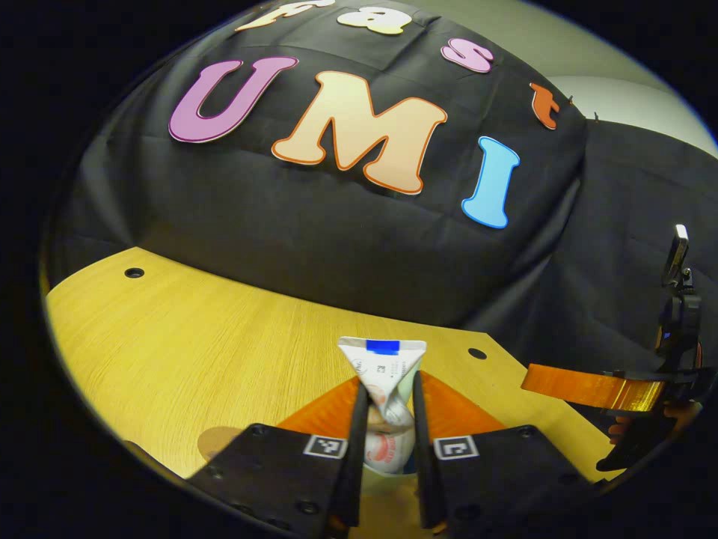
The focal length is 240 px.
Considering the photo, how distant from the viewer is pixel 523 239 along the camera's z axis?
1.866 feet

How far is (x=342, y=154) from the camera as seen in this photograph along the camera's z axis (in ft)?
1.53

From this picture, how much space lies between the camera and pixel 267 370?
11.46 inches

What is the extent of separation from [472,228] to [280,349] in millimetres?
531

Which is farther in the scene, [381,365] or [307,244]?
[307,244]

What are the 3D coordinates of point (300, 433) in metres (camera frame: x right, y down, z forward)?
(-0.026, 0.071, 0.070)

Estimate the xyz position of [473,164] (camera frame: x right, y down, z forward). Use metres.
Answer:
(0.279, -0.308, 0.502)

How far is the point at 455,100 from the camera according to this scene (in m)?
0.44

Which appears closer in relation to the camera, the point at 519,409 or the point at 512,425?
the point at 512,425

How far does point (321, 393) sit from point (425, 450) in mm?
258

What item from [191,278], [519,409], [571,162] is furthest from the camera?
[571,162]

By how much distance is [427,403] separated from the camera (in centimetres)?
9.9

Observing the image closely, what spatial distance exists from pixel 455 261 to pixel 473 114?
0.47 metres

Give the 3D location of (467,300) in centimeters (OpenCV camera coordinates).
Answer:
(31.1, 10.2, 63.1)

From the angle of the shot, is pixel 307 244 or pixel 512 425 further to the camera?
pixel 307 244

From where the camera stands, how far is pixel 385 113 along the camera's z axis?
0.44 m

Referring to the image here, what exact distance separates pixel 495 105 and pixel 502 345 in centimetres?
87.1

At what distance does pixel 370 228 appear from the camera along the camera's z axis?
0.53m

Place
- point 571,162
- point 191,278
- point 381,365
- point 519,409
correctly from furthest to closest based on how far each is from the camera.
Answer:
point 571,162 → point 191,278 → point 519,409 → point 381,365

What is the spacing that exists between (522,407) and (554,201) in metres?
0.69

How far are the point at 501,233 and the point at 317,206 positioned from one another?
1.573ft

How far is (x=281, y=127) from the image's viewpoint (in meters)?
0.42

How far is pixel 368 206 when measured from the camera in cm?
51.4
